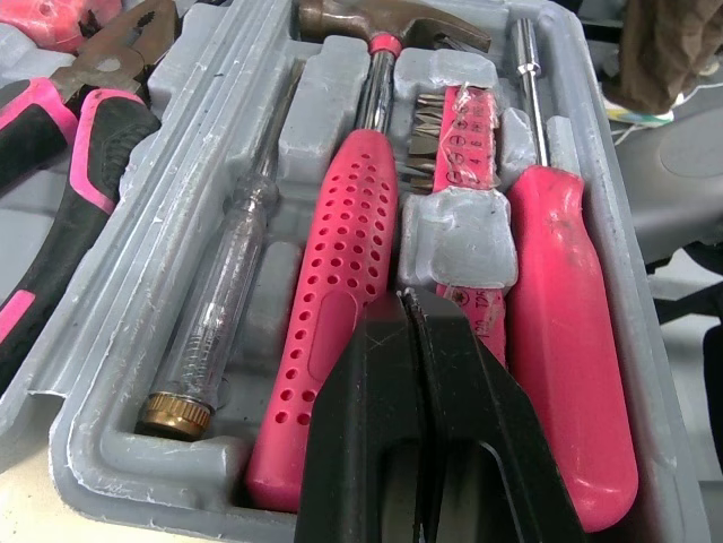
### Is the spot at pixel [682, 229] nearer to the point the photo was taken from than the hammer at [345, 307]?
No.

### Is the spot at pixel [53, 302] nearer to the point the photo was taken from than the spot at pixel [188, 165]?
Yes.

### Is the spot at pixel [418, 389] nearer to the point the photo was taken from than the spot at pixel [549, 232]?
Yes.

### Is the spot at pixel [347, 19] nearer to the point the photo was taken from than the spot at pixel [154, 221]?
No.

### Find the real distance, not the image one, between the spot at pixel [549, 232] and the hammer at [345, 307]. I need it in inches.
It comes to 2.2 inches.

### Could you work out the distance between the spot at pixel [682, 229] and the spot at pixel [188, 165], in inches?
My estimate is 12.2 inches.

